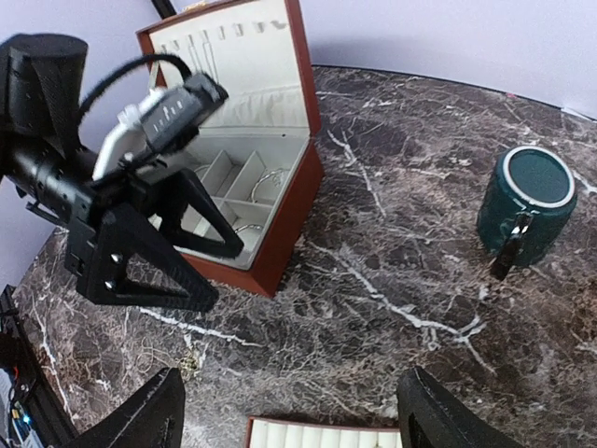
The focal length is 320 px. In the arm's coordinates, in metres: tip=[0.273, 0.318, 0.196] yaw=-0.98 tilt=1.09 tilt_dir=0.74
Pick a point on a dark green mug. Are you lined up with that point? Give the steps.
Dark green mug: at (529, 203)
Where the gripper would land if lowered vertically: (352, 407)
Error right in the image ~ 0.166 m
Error up in the image ~ 0.119 m
Image right, in the arm's axes = (cos(yaw), sin(yaw)) = (cos(-0.98), sin(-0.98)) = (0.557, -0.830)
Image up, in the arm's axes = (-sin(yaw), cos(yaw)) = (0.830, 0.557)
Move = error right * image right + error up * image up = 0.166 * (0.557, -0.830) + 0.119 * (0.830, 0.557) = (0.191, -0.071) m
New position = tip + move = (0.273, 0.318) + (0.191, -0.071) = (0.464, 0.247) m
Distance to move = sqrt(0.191**2 + (-0.071)**2) = 0.204 m
Lined up (within 0.02 m)? 0.204 >= 0.02, so no
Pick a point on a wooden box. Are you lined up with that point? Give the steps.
Wooden box: at (245, 42)
Where the gripper would land if lowered vertically: (352, 407)
Error right in the image ~ -0.056 m
Error up in the image ~ 0.341 m
Image right, in the arm's axes = (cos(yaw), sin(yaw)) = (cos(-0.98), sin(-0.98)) = (0.557, -0.830)
Image up, in the arm's axes = (-sin(yaw), cos(yaw)) = (0.830, 0.557)
Move = error right * image right + error up * image up = -0.056 * (0.557, -0.830) + 0.341 * (0.830, 0.557) = (0.252, 0.236) m
New position = tip + move = (0.273, 0.318) + (0.252, 0.236) = (0.525, 0.554) m
Distance to move = sqrt(0.252**2 + 0.236**2) = 0.345 m
Lined up (within 0.02 m)? 0.345 >= 0.02, so no
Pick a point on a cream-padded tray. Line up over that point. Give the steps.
Cream-padded tray: at (229, 163)
Where the gripper would land if lowered vertically: (352, 407)
Error right in the image ~ -0.140 m
Error up in the image ~ 0.317 m
Image right, in the arm's axes = (cos(yaw), sin(yaw)) = (cos(-0.98), sin(-0.98)) = (0.557, -0.830)
Image up, in the arm's axes = (-sin(yaw), cos(yaw)) = (0.830, 0.557)
Move = error right * image right + error up * image up = -0.140 * (0.557, -0.830) + 0.317 * (0.830, 0.557) = (0.185, 0.293) m
New position = tip + move = (0.273, 0.318) + (0.185, 0.293) = (0.458, 0.611) m
Distance to move = sqrt(0.185**2 + 0.293**2) = 0.347 m
Lined up to begin with (within 0.02 m)? 0.347 >= 0.02, so no
